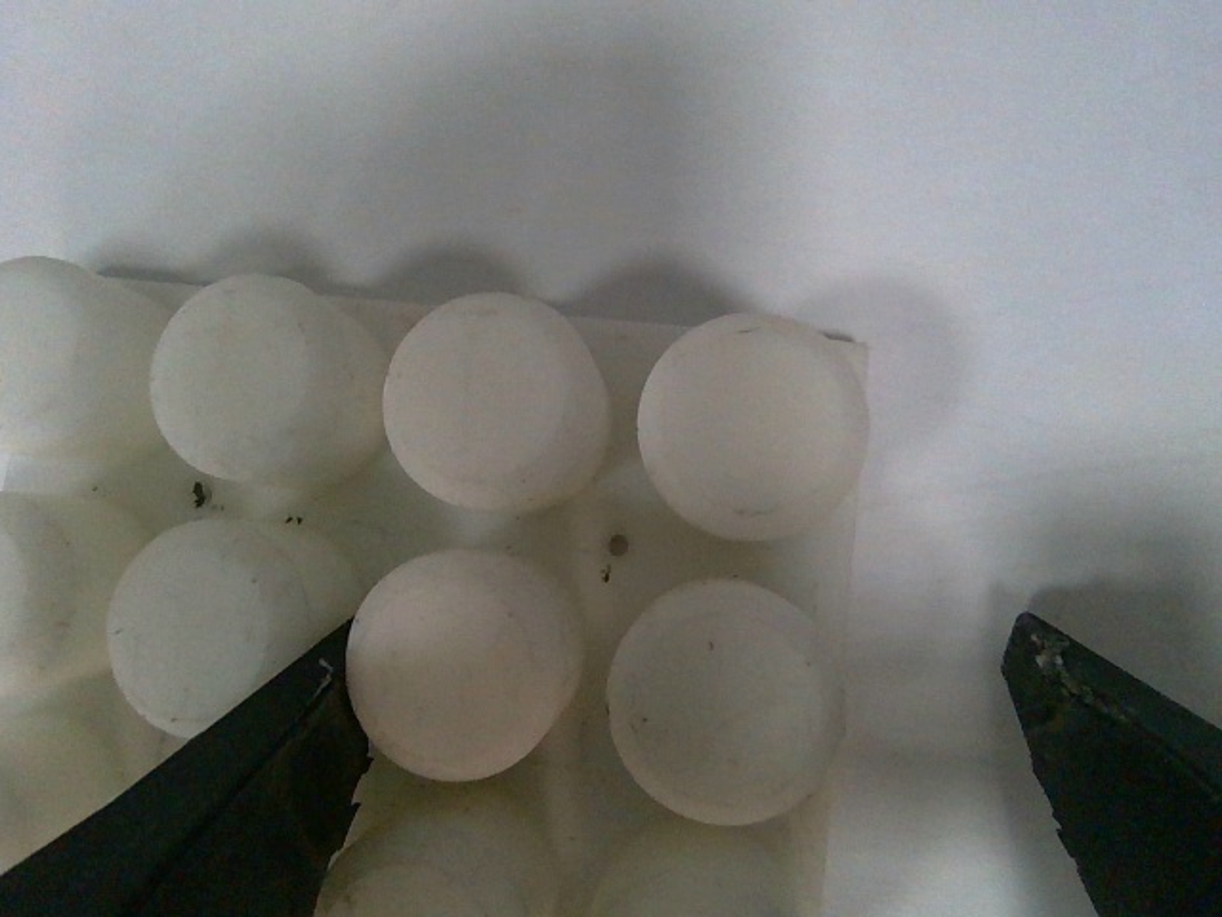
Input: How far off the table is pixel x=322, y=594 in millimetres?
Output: 24 millimetres.
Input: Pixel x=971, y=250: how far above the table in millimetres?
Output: 0 millimetres.
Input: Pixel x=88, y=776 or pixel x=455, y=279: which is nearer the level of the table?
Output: Pixel x=455, y=279.
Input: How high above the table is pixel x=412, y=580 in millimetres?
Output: 32 millimetres.
